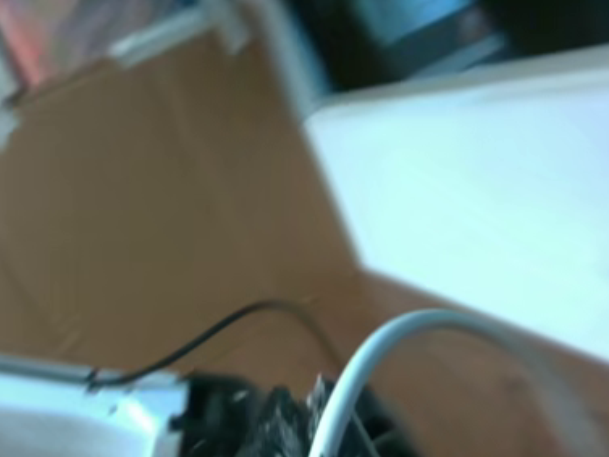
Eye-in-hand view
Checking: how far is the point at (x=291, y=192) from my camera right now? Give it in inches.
42.6 inches
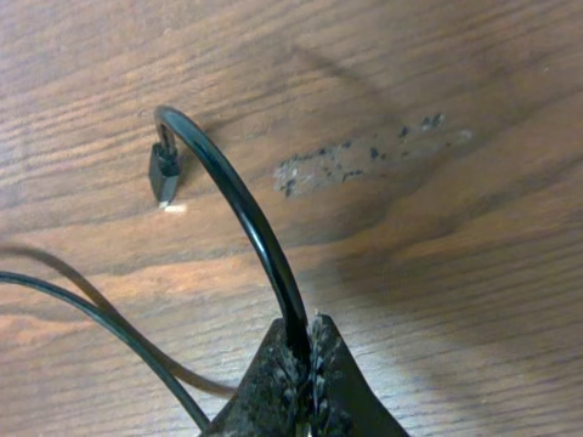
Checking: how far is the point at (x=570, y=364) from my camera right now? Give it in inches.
5.4 inches
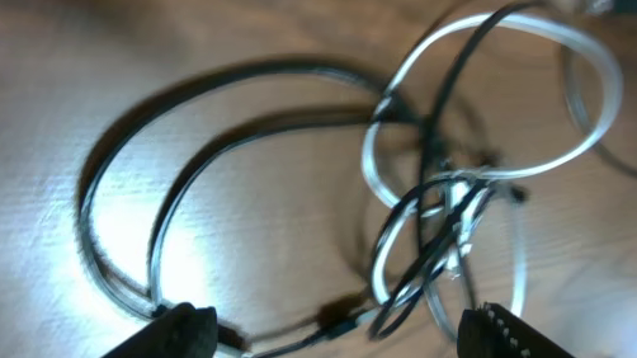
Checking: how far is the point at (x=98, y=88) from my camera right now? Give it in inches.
5.5 inches
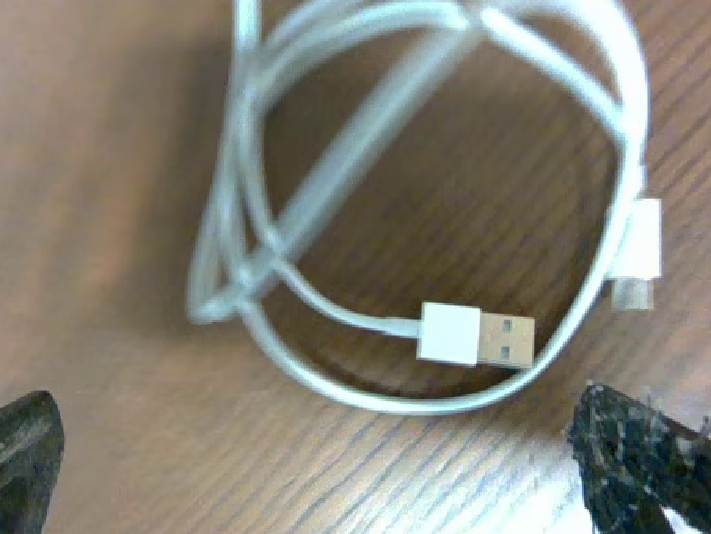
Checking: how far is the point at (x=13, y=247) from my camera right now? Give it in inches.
6.4 inches
